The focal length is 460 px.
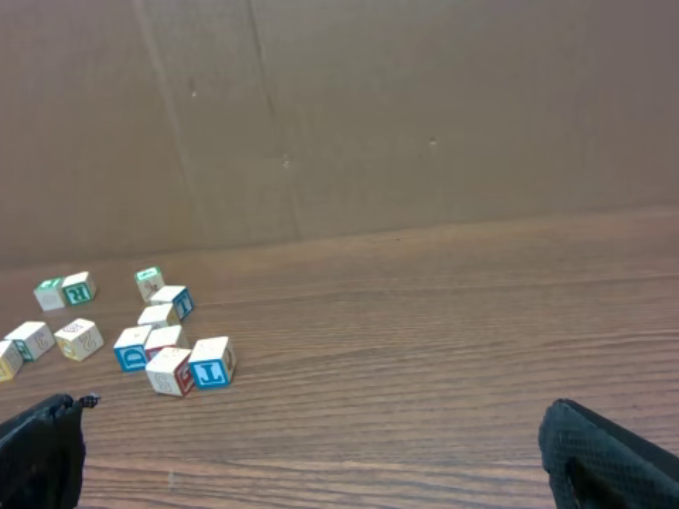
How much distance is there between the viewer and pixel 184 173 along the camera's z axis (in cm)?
63.8

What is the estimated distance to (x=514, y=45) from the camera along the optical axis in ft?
1.692

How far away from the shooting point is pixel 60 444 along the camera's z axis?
0.278 ft

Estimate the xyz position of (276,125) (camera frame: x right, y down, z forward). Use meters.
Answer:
(-0.081, -0.167, 0.588)

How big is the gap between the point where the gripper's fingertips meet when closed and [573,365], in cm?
31.5

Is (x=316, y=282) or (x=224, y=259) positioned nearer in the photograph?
(x=316, y=282)

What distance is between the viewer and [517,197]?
594 millimetres

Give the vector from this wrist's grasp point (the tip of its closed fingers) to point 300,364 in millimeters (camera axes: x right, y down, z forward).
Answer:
(-31, 62, 310)

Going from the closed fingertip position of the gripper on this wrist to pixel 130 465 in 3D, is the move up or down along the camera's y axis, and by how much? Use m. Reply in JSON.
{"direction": "down", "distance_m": 0.121}

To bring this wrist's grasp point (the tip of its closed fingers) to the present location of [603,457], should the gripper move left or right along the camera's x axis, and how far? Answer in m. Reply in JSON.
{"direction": "right", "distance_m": 0.047}

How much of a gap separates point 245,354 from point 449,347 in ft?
0.611

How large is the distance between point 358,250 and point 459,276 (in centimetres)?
14.5

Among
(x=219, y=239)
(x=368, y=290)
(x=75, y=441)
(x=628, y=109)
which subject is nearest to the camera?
(x=75, y=441)

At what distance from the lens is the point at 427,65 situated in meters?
0.534

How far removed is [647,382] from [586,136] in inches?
13.04

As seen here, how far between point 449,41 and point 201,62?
299 millimetres

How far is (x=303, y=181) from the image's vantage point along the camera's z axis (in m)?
0.618

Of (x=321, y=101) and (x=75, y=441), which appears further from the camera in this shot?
(x=321, y=101)

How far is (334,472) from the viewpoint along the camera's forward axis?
298mm

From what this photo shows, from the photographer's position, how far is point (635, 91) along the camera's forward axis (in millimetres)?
522

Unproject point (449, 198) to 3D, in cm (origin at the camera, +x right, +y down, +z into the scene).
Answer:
(14.3, -7.3, 60.5)

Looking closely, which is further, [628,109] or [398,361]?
[628,109]

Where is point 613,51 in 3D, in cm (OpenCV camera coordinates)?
(29.9, -22.2, 50.8)

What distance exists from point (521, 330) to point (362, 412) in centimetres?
15.7

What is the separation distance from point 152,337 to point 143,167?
1.027 ft

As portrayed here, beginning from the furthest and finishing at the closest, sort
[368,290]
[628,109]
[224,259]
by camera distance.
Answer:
[224,259] → [628,109] → [368,290]

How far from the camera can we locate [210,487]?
11.92 inches
